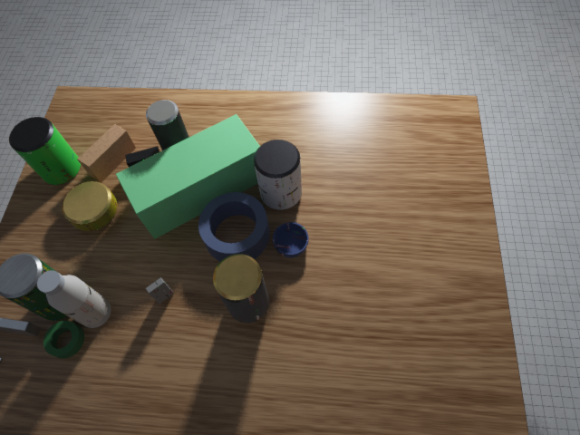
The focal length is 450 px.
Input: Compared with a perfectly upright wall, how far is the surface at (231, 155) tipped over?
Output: 90°
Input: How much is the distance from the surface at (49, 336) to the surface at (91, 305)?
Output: 0.10m
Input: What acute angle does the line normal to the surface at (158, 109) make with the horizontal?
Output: 90°
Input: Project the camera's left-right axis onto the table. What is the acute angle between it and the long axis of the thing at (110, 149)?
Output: 55°
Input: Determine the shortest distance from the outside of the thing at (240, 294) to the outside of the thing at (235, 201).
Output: 0.03m
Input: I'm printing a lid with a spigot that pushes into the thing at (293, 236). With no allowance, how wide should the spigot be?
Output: 0.05m
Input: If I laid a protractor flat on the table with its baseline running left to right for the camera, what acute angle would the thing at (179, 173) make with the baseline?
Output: 32°
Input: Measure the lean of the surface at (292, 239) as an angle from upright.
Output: 90°
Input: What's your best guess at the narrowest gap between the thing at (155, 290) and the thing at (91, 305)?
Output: 0.07m
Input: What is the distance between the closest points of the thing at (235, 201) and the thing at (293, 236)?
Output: 0.01m
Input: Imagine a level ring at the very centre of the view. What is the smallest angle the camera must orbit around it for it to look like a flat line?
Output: 62°
